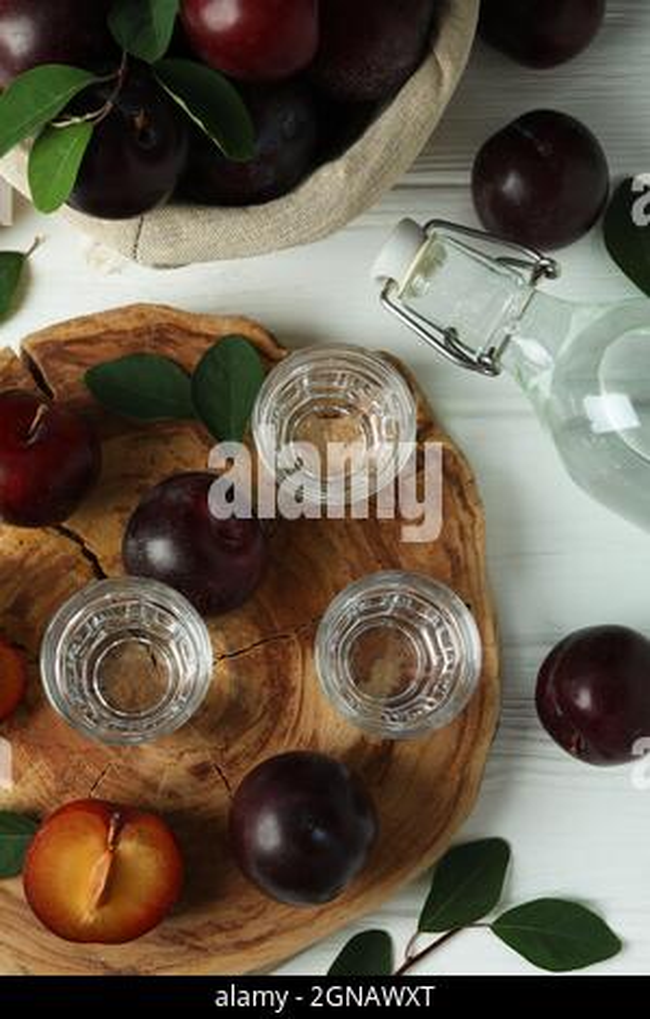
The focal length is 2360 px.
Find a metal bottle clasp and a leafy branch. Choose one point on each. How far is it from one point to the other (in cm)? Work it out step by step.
Metal bottle clasp: pixel (449, 334), depth ~ 69.5 cm
Leafy branch: pixel (469, 909), depth ~ 73.4 cm
Gap in the image plane ~ 17.6 cm
Depth gap = 73.4 - 69.5 = 3.9 cm
Distance = sqrt(gap in the image plane**2 + depth gap**2) = sqrt(17.6**2 + 3.9**2) = 18.0 cm
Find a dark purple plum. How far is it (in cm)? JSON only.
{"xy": [302, 827], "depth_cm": 68.8}
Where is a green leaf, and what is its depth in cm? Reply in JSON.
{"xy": [557, 935], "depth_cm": 73.9}
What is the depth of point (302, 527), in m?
0.735
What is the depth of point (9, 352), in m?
0.734
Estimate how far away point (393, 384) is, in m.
0.737
